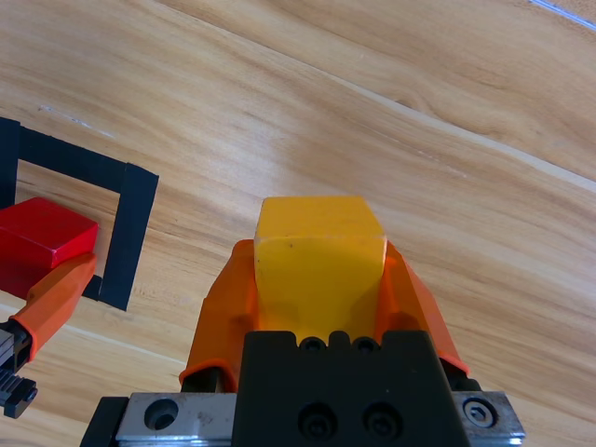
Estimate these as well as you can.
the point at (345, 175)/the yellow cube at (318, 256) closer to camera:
The yellow cube at (318, 256).
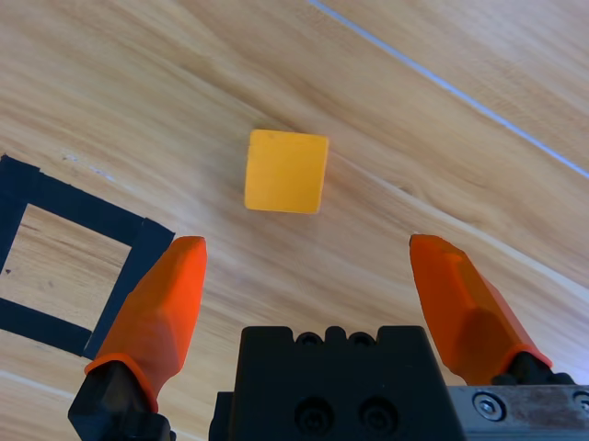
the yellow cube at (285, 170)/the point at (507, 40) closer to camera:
The yellow cube at (285, 170).
